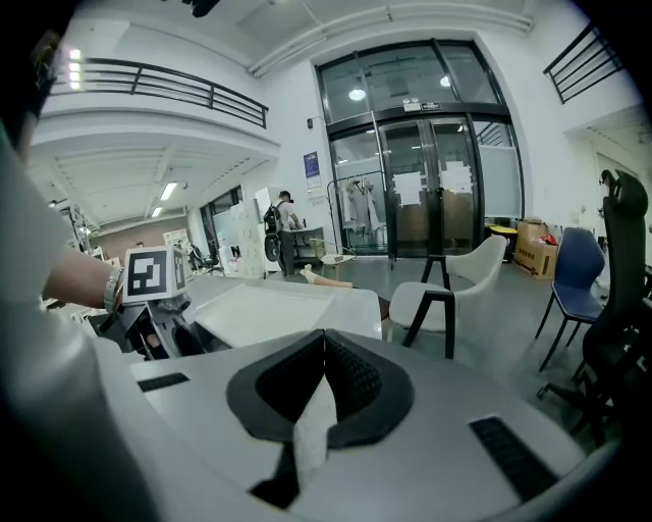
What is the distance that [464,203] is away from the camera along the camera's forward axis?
1986 millimetres

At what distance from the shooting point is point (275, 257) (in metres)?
2.44

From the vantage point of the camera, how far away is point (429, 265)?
0.87 meters

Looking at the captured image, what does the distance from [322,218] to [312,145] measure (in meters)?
1.40

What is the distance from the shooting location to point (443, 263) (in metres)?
0.81

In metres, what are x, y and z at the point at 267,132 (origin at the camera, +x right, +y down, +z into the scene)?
(-1.166, -2.408, 2.403)

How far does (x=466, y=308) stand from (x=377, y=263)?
7.167 ft

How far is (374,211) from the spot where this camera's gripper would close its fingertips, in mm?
2271

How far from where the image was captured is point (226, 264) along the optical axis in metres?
3.94

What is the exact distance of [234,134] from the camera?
6.124ft

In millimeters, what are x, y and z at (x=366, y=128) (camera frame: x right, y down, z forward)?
(699, -2295, 2275)

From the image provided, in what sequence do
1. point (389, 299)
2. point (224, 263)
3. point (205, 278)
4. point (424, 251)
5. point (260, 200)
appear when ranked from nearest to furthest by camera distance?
point (205, 278), point (389, 299), point (424, 251), point (260, 200), point (224, 263)

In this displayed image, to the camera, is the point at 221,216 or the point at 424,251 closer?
the point at 424,251

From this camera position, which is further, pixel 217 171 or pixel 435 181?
pixel 217 171

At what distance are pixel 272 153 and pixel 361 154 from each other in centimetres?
173.8

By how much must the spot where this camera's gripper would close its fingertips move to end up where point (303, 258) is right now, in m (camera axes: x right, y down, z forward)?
(-0.492, -0.003, 3.009)

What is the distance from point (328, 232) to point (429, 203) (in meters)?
1.86

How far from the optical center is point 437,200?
2.17m

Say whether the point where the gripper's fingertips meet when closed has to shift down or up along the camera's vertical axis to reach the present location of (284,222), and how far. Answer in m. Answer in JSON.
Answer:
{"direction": "up", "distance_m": 0.596}

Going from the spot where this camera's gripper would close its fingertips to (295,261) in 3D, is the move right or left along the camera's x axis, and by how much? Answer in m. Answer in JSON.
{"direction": "left", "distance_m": 0.638}

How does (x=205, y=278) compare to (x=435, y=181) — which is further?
(x=435, y=181)

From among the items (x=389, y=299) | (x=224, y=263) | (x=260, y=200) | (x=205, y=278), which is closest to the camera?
(x=205, y=278)

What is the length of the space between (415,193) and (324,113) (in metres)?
2.35

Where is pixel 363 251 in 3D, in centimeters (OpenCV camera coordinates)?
(70.5, -9.3, 299.5)

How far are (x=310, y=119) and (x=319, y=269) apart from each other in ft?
9.16

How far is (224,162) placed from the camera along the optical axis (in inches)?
111.35

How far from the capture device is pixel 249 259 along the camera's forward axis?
3.49 metres
